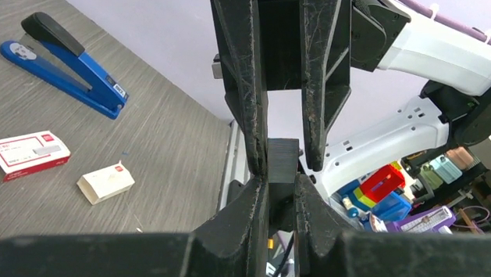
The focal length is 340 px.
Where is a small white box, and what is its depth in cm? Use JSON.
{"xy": [106, 182], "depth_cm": 37.8}
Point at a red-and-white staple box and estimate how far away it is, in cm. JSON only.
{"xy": [24, 155], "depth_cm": 32.7}
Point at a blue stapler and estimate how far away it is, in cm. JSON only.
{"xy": [94, 72], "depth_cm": 43.7}
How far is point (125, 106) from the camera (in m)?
0.51
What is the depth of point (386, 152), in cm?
44.1
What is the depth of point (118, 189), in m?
0.39
